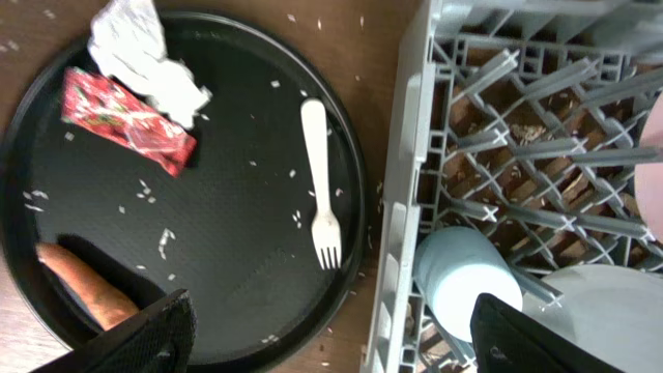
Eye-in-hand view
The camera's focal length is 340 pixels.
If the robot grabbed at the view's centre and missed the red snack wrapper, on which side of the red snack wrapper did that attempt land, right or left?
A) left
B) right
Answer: B)
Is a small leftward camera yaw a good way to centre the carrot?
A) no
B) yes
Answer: B)
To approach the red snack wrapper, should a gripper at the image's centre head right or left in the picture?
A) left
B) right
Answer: A)
